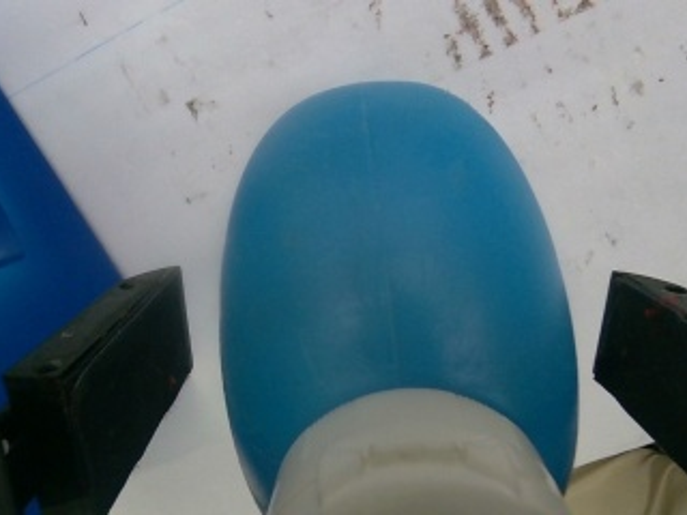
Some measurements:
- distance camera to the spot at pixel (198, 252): 8.9 in
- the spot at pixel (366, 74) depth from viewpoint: 7.9 in
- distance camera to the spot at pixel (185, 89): 8.0 in
